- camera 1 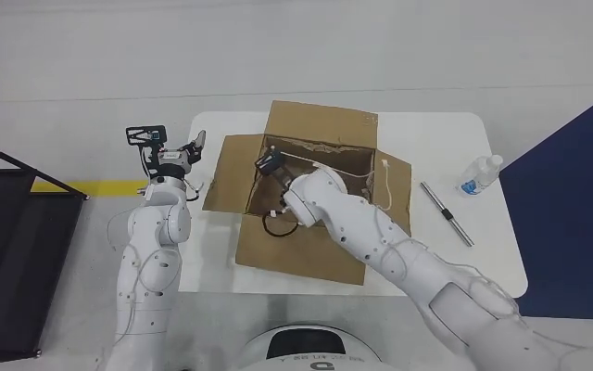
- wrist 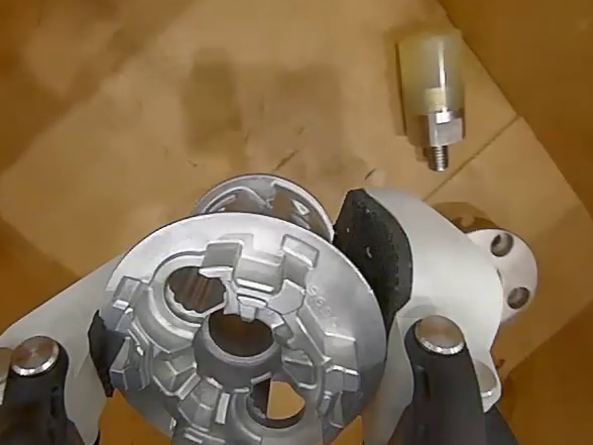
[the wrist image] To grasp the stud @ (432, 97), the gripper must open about 0.027 metres.
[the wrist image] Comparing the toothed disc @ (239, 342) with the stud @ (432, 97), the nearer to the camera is the toothed disc.
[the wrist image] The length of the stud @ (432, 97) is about 0.063 metres.
